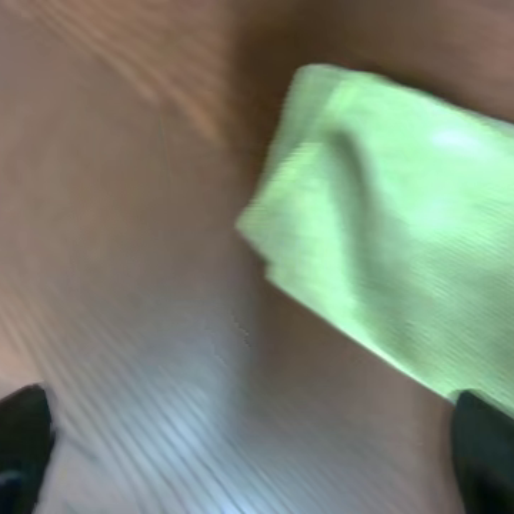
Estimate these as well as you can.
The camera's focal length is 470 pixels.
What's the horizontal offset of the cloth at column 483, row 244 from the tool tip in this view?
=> right by 9.7 cm
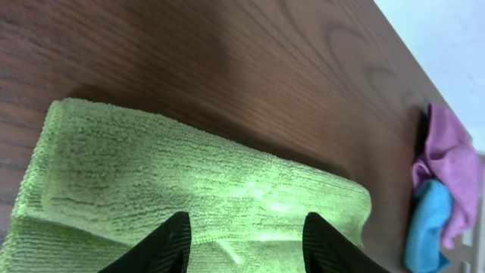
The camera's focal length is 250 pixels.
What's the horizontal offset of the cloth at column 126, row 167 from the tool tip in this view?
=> left by 6.4 cm
